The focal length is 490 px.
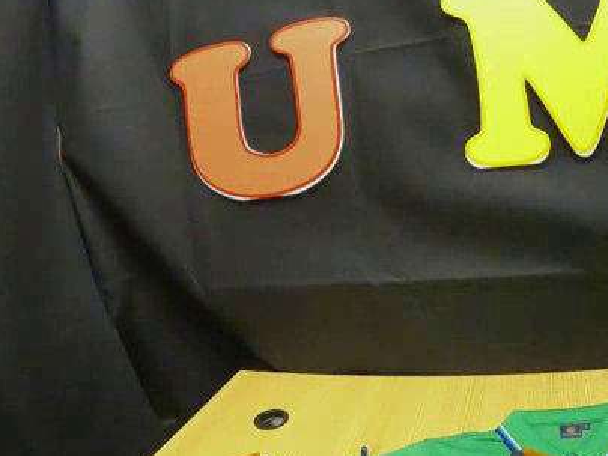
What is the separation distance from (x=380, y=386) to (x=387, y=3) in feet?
2.101

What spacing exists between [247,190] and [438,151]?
0.288 m

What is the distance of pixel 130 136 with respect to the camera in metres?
0.765

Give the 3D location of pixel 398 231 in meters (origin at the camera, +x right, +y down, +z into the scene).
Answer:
(0.128, 0.004, 0.649)

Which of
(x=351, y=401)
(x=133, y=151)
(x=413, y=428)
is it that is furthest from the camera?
(x=133, y=151)

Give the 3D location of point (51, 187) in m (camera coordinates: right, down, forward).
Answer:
(-0.448, -0.089, 0.767)

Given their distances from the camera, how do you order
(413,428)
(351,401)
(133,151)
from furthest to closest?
(133,151), (351,401), (413,428)

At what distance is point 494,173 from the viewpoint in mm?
576

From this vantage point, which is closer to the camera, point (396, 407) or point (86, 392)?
point (396, 407)

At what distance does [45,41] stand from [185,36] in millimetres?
285

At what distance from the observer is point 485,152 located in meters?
0.576

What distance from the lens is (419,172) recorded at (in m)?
0.615

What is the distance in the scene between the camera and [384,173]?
638 millimetres

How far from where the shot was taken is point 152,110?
0.767 metres

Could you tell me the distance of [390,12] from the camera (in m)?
0.606

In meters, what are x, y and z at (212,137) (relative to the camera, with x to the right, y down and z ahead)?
(-0.145, -0.160, 0.735)

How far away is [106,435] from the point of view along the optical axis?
80.2 cm

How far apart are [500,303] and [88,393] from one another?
2.424ft

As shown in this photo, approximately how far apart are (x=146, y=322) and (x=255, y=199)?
353 millimetres

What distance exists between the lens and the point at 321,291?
71.3 centimetres

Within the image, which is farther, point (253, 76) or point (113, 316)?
point (113, 316)

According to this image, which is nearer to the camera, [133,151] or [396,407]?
[396,407]

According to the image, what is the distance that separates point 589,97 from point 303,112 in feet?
1.271
